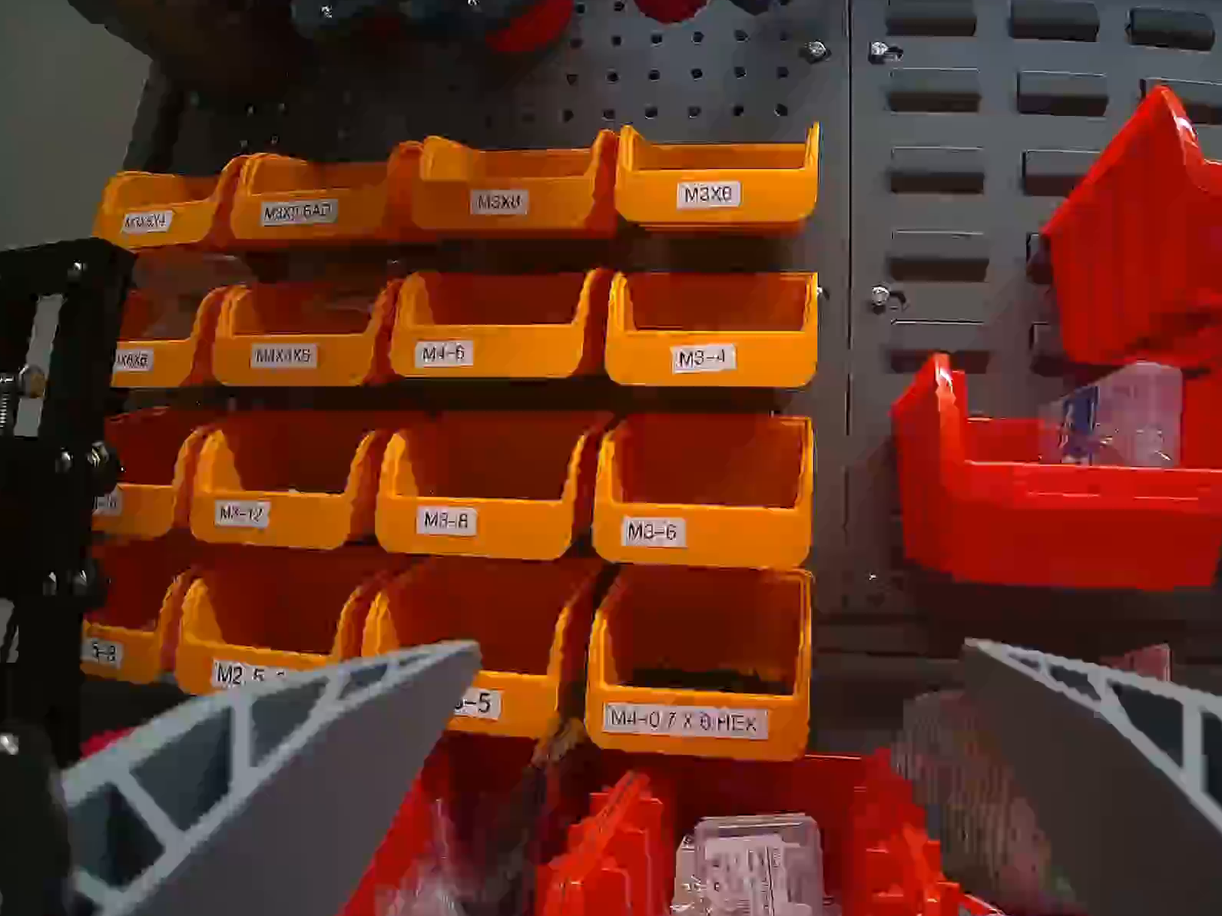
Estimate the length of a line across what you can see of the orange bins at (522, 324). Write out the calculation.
Physical span ≈ 9.7 cm
Edges: (392, 328), (601, 323)
Span in the image = √((601 - 392)² + (328 - 323)²) = 209 px
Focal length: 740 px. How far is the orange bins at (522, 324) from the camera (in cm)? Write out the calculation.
Depth = focal length × physical span / span in the image = 740 × 9.7 / 209 = 34.3 cm
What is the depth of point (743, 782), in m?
0.32
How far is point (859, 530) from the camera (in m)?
0.38
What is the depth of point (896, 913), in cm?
19.8
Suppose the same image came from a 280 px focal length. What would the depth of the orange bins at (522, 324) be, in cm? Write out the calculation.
Depth = focal length × physical span / span in the image = 280 × 9.7 / 209 = 13.0 cm
